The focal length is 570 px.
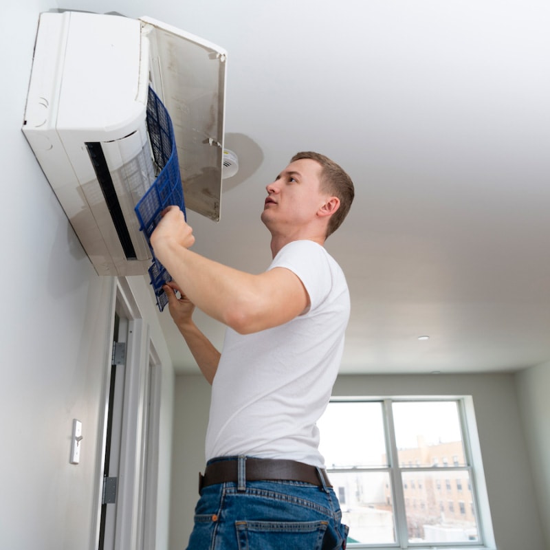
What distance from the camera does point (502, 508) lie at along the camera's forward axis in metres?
6.09

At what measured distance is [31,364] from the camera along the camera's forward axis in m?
1.22

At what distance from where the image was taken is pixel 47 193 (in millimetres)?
1309

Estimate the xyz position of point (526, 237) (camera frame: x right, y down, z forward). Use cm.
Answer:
(135, -20, 306)

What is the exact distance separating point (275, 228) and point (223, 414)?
1.63 ft

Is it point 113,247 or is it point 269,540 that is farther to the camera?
point 113,247

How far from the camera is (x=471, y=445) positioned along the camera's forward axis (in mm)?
6504

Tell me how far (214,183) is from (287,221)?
0.48 meters

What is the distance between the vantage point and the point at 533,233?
9.89 ft

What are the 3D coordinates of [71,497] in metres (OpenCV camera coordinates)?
(-0.58, 0.64, 1.64)

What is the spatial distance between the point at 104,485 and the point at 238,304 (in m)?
2.10

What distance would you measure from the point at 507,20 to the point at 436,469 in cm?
576

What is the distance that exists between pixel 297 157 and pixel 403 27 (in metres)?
0.52

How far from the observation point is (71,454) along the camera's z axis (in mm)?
1585

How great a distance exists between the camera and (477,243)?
310 centimetres

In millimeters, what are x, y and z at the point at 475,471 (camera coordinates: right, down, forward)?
(2239, 2193, 6406)

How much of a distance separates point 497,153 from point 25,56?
1809mm

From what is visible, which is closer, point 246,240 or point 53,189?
point 53,189

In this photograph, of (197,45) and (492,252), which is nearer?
(197,45)

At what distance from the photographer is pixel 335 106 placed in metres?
2.00

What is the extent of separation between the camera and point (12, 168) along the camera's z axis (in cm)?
109

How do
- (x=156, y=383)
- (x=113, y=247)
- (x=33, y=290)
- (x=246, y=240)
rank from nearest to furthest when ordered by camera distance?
(x=33, y=290)
(x=113, y=247)
(x=246, y=240)
(x=156, y=383)

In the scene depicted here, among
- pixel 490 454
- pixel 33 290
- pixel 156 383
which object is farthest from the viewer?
pixel 490 454
